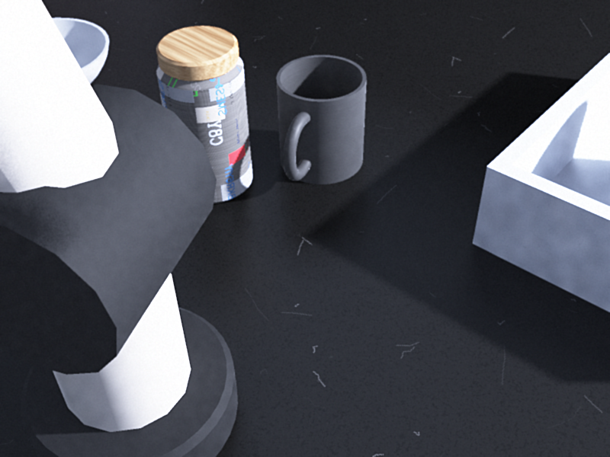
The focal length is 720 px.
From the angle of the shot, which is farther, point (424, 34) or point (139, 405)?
point (424, 34)

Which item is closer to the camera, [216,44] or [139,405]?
[139,405]

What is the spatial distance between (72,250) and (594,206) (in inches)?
13.45

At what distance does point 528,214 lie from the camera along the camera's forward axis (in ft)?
1.67

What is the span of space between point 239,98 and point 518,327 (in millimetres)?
262

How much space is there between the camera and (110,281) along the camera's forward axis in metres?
0.30

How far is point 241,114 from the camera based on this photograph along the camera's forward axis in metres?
0.56

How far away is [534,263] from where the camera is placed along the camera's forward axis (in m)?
0.53

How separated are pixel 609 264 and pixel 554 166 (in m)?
0.14

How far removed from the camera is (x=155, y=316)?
36.5 centimetres

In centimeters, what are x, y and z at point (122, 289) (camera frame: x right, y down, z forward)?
(-7.6, 2.5, 30.3)

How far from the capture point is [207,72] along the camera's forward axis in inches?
20.35

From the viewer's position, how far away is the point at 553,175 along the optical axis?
611mm

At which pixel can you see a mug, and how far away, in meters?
[321, 119], 0.574 meters

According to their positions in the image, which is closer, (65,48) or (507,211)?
(65,48)

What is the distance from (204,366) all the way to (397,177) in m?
0.27

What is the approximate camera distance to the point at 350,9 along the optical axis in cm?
86.3

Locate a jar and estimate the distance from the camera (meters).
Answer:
[209,100], 0.529 meters

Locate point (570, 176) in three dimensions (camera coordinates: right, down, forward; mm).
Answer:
(226, -44, 615)
